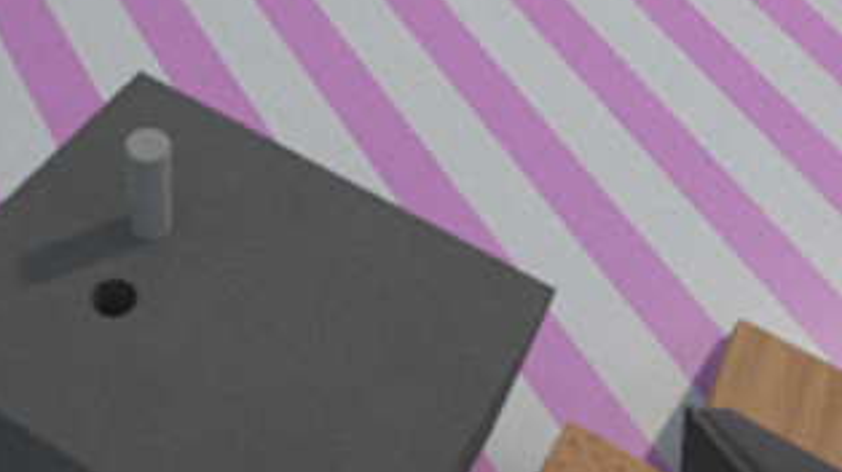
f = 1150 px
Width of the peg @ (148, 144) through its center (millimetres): 9
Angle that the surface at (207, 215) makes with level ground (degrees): 0
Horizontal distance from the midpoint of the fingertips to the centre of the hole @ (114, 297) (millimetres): 88
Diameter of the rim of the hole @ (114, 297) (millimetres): 10
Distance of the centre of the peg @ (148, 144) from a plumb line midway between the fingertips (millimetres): 106
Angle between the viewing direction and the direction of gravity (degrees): 38
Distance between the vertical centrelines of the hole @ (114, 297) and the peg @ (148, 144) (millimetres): 22
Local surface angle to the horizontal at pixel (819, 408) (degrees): 22
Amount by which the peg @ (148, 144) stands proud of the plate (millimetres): 27
